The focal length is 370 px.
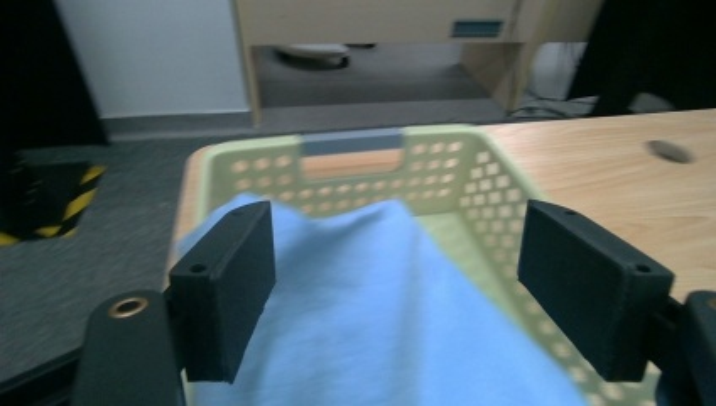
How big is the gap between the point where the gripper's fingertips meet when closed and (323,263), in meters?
0.104

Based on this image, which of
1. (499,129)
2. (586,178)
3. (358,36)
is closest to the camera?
(586,178)

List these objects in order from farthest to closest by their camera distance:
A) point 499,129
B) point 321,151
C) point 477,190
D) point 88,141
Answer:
point 88,141
point 499,129
point 477,190
point 321,151

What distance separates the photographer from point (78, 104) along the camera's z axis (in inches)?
43.72

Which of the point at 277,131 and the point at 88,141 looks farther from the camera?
the point at 277,131

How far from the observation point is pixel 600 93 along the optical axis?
1.427m

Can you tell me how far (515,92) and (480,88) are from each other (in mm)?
309

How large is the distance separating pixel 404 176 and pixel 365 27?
1.248 meters

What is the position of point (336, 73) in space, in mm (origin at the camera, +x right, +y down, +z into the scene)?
(-115, -682, 1930)

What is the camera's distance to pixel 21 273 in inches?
38.29

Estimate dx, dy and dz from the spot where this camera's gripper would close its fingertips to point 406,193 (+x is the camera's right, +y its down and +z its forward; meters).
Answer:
(0.031, -0.015, 0.199)

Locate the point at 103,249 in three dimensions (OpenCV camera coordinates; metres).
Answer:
(-0.732, 0.133, 1.045)

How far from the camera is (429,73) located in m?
2.010

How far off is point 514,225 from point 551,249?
0.176 metres

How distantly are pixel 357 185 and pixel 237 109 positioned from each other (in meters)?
1.321

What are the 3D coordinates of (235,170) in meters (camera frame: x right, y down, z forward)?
(-0.088, -0.024, 0.261)

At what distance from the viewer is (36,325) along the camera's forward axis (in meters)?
0.873

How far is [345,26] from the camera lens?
135.5cm

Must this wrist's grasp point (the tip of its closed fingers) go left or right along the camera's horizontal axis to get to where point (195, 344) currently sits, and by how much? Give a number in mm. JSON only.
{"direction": "left", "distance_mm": 40}

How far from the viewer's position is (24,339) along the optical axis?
2.780ft

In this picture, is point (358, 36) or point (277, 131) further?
point (277, 131)

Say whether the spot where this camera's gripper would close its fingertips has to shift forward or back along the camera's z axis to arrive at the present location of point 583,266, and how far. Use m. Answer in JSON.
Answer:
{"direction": "back", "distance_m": 0.034}

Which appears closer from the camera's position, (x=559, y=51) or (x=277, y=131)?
(x=277, y=131)

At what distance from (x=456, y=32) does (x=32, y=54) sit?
1391 mm

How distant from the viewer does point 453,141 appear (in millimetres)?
291

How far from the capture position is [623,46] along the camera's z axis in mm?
1307

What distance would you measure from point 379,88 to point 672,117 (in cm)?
144.1
